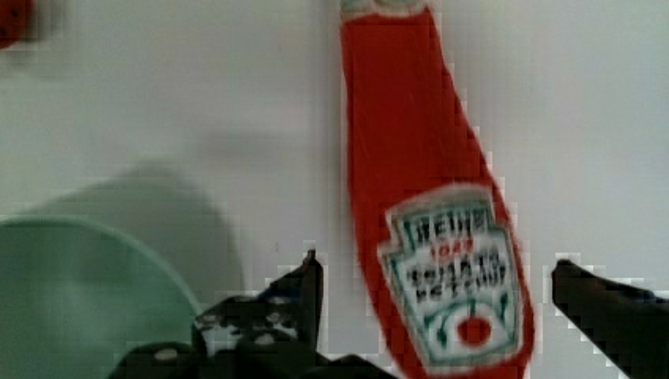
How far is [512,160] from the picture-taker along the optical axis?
0.253 metres

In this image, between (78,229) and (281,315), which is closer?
(281,315)

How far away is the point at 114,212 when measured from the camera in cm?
25.0

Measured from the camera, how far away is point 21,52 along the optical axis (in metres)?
0.260

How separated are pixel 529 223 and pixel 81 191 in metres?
0.230

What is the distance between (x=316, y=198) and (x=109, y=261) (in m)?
0.109

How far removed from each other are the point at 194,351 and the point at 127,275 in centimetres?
17.2

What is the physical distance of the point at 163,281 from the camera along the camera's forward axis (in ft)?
0.803

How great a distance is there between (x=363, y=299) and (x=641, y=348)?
13.8 cm

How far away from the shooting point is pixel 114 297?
9.77 inches

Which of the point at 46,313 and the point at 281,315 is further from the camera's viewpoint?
the point at 46,313

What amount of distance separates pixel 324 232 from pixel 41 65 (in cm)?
17.4

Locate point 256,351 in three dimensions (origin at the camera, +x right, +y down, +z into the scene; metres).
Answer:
(-0.017, 0.033, 0.095)

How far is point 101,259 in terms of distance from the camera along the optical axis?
247 mm

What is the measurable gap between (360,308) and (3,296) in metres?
0.173

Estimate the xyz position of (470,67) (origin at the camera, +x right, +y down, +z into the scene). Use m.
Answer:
(0.068, -0.061, 0.256)

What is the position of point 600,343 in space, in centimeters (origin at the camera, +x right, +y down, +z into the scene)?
(7.7, 4.7, 14.5)

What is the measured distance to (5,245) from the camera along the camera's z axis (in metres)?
0.232

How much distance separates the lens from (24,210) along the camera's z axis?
24.8 cm

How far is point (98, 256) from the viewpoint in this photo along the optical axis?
0.247 metres

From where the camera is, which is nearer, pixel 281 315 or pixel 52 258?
pixel 281 315
